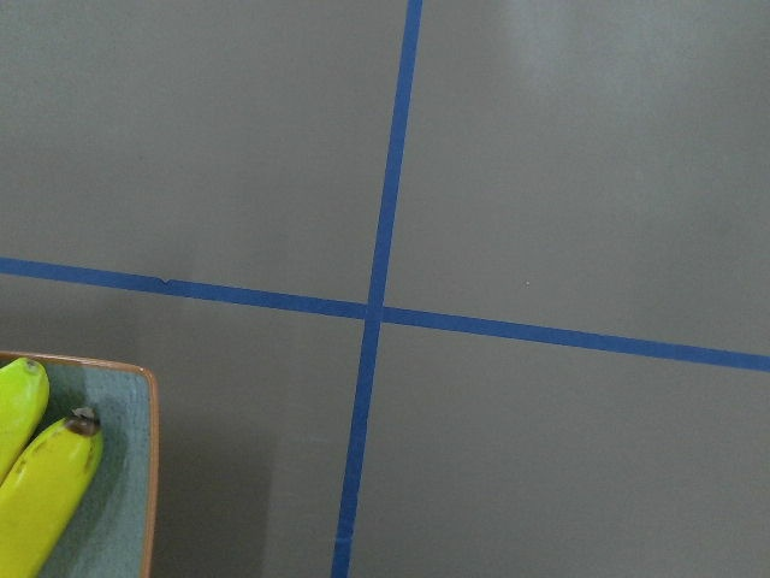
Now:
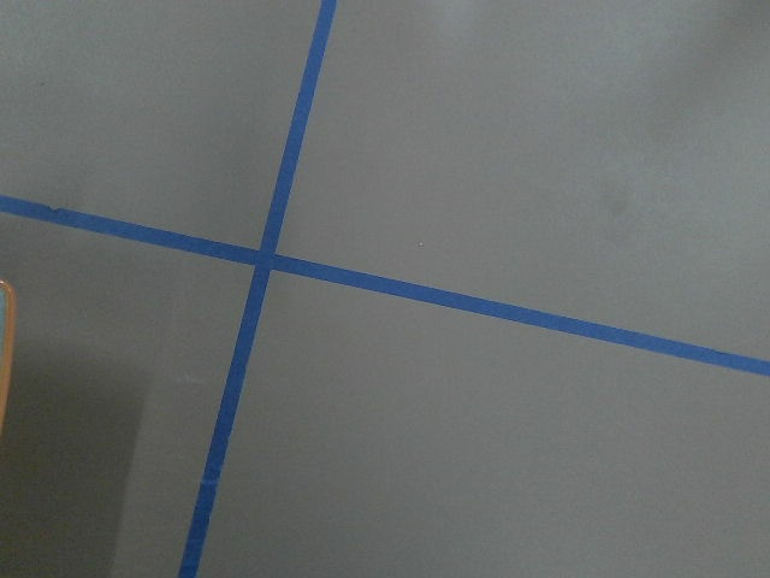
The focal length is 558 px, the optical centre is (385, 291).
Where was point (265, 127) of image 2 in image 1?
[360, 179]
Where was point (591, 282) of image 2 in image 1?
[703, 306]
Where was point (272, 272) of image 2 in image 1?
[382, 325]
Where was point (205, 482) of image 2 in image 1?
[339, 540]
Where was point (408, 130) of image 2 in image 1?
[502, 168]
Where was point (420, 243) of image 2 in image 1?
[526, 282]
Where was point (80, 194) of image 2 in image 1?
[189, 264]
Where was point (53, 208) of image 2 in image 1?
[165, 281]
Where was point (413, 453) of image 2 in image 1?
[540, 496]
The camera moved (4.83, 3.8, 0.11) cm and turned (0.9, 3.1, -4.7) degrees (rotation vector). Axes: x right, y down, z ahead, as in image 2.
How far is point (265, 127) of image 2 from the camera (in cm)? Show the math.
Same point in image 1: (360, 179)
Lens distortion: small
Corrected for the turn = (360, 179) rotated by (-0.9, -3.1, 4.7) degrees = (339, 185)
Parallax in x = 339 − 265 = 74 px
Pixels from centre = 339 − 385 = -46 px
Depth = (focal length × move right − pixels from centre × move ahead) / parallax = (558 × 4.83 − (-46) × 0.11) / 74 = (2695.14 − (-5.06)) / 74 = 2700.2 / 74 = 36.5 cm
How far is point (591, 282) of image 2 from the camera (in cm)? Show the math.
Same point in image 1: (703, 306)
Lens distortion: small
Corrected for the turn = (703, 306) rotated by (-0.9, -3.1, 4.7) degrees = (662, 338)
Parallax in x = 662 − 591 = 71 px
Pixels from centre = 662 − 385 = 277 px
Depth = (focal length × move right − pixels from centre × move ahead) / parallax = (558 × 4.83 − 277 × 0.11) / 71 = (2695.14 − 30.47) / 71 = 2664.67 / 71 = 37.5 cm
